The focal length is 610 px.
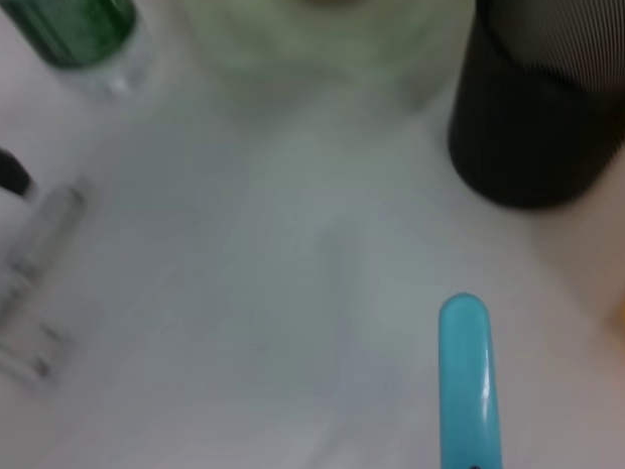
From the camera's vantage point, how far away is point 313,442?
275 mm

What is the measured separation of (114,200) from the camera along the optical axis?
32.8 centimetres

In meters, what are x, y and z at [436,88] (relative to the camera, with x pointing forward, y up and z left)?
(0.332, 0.079, -0.067)

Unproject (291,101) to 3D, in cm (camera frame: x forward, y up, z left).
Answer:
(33.8, 7.3, 1.1)

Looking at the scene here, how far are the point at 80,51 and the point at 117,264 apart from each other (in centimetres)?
10.7

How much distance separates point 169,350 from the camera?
29.7cm

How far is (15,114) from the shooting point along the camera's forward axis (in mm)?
351

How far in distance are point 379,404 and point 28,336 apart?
17.4 cm

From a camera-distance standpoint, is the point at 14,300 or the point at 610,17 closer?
the point at 610,17

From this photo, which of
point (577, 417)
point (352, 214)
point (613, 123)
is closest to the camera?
point (613, 123)

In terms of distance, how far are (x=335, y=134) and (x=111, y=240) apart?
130mm

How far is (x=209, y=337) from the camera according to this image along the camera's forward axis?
29.7cm

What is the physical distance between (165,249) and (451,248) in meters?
0.144

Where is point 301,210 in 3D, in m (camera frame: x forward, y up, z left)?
(0.315, 0.013, 0.005)

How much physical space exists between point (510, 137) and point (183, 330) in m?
0.175

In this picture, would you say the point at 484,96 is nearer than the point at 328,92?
Yes

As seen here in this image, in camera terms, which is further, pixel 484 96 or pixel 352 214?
pixel 352 214

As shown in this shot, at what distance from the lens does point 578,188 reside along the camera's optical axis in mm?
286

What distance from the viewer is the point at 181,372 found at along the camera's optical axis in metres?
0.292

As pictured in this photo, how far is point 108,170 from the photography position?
0.334 metres

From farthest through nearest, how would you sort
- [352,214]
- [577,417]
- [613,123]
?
[352,214]
[577,417]
[613,123]

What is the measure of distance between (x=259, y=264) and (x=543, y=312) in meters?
0.138

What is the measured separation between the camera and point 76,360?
0.984 feet
